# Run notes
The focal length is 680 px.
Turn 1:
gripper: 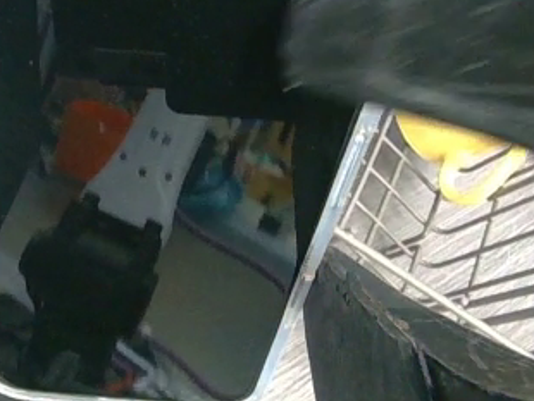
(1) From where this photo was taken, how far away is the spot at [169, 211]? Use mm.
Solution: 124 mm.
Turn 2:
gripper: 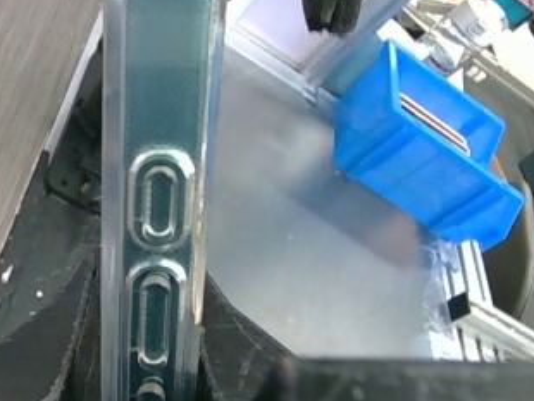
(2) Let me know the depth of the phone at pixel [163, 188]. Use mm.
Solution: 65 mm.
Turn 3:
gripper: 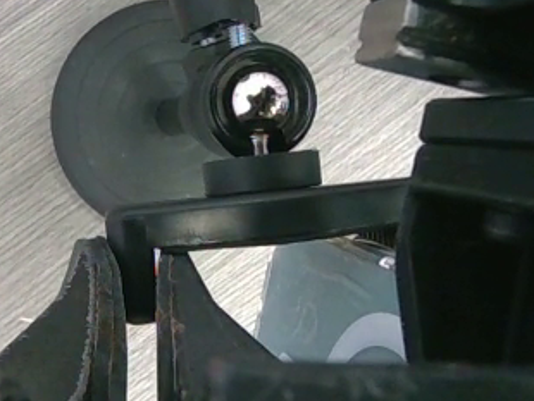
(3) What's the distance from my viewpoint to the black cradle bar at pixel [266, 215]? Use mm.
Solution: 135 mm.
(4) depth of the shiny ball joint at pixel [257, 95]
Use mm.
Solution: 146 mm.
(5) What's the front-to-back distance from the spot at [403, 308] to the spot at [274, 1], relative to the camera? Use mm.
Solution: 248 mm.
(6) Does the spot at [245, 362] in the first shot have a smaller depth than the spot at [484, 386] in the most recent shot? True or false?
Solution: False.
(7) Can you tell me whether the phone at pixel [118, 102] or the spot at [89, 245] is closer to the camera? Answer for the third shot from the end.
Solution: The phone at pixel [118, 102].
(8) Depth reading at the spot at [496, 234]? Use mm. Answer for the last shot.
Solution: 82 mm.
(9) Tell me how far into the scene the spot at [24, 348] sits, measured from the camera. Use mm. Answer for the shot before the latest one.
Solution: 84 mm.
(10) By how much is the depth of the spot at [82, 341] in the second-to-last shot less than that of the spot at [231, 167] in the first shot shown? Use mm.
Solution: 29 mm.
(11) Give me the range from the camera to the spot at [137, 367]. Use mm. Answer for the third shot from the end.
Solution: 158 mm.
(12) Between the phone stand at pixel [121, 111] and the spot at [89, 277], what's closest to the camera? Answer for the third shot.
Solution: The spot at [89, 277].
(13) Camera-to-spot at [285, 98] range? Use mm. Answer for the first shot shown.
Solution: 109 mm.
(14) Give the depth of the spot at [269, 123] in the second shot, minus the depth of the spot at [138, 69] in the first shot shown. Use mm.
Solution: 713 mm.
